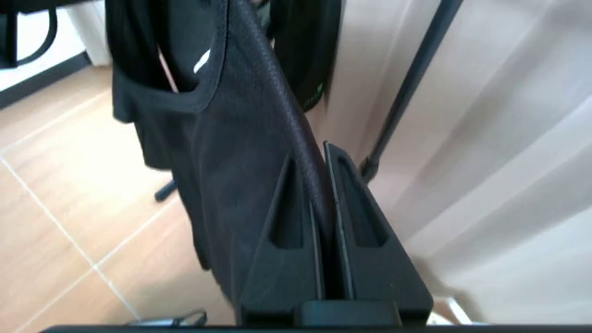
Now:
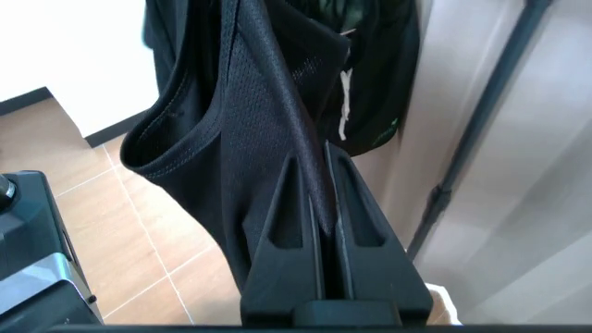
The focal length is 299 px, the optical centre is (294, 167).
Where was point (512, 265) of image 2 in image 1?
[429, 209]
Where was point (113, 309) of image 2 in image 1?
[32, 316]
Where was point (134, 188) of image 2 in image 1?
[32, 175]
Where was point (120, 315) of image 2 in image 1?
[44, 321]
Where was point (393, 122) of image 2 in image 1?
[319, 87]
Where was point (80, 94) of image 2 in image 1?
out of view
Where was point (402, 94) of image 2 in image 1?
[327, 57]
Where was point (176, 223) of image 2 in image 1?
[94, 209]
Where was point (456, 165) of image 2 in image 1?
[384, 135]
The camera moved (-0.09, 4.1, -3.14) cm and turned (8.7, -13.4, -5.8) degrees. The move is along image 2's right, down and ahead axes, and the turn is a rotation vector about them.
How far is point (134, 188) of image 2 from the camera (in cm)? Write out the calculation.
Match in image 1: (32, 175)
Lens distortion: too large to triangulate
Depth by eye ≈ 161.8 cm
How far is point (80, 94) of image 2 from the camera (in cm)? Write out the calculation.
Match in image 1: out of view, so can't triangulate
Depth by eye ≈ 164.6 cm
